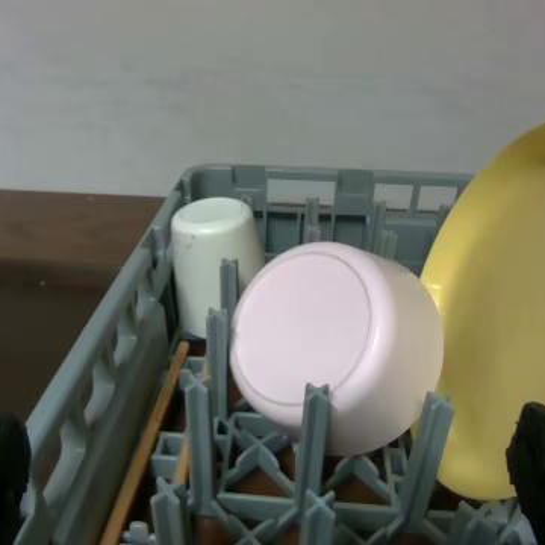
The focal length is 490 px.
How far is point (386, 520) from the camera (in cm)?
24.4
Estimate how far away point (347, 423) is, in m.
0.230
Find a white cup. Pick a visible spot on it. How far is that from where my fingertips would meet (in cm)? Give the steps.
Where the fingertips would meet: at (259, 450), depth ~ 9.5 cm
White cup: at (336, 317), depth ~ 23.9 cm
Ahead = object depth - fingertip depth = 23.9 - 9.5 = 14.4 cm
Right of the fingertips ~ 3.7 cm
Down from the fingertips ~ -1.2 cm
Straight-line distance = sqrt(ahead**2 + right**2 + down**2) = sqrt(14.4**2 + 3.7**2 + (-1.2)**2) = 14.9 cm
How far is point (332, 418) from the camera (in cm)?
22.7
